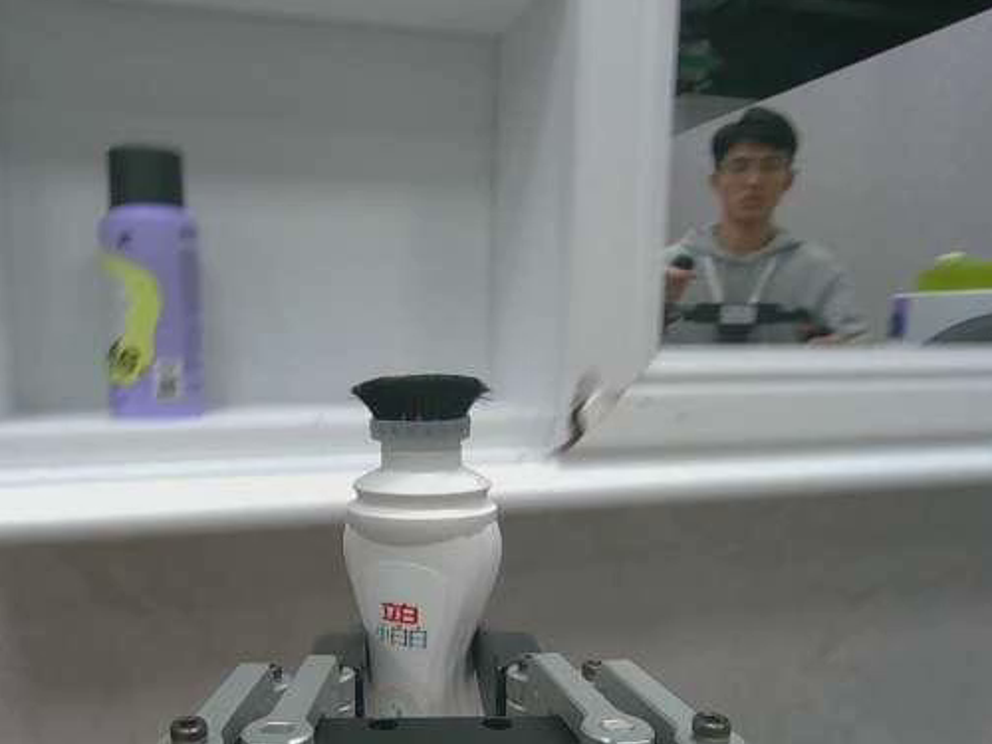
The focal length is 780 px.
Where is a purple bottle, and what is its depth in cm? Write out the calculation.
Location: (147, 233)
Edge pixels: (142, 148), (158, 415)
Size in the image = √((158 - 142)² + (415 - 148)²) = 267 px
Actual size ≈ 11.9 cm
Distance = focal length · actual size / size in the image = 780 · 11.9 / 267 = 34.8 cm
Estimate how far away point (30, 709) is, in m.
0.445
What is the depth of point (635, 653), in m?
0.532
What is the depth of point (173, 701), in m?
0.463
